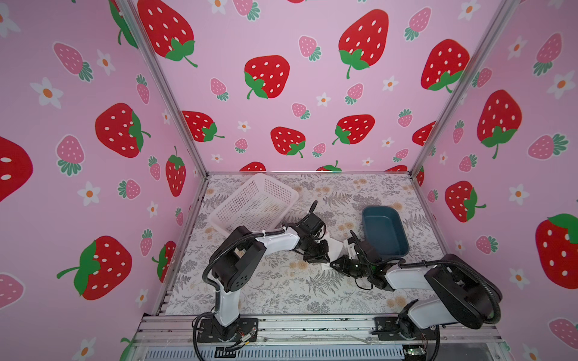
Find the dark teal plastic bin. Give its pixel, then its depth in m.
(383, 227), 1.010 m
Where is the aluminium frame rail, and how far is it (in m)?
(244, 333), 0.735 m
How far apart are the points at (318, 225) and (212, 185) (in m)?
0.70
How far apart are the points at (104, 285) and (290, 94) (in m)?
0.92
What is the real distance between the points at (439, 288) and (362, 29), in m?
0.83
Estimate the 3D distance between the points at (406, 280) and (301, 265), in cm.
42.4
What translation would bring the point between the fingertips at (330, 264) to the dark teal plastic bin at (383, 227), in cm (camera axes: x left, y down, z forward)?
-26.0, -13.7, 11.3
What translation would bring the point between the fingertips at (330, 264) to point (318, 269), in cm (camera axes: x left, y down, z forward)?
5.0, 1.6, -0.4
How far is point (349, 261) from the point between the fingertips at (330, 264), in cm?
10.6
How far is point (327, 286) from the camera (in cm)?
84.9
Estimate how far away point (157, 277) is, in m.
0.87
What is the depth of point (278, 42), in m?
0.80
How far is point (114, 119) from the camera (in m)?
0.66
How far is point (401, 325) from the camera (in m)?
0.68
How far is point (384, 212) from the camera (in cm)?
100.4
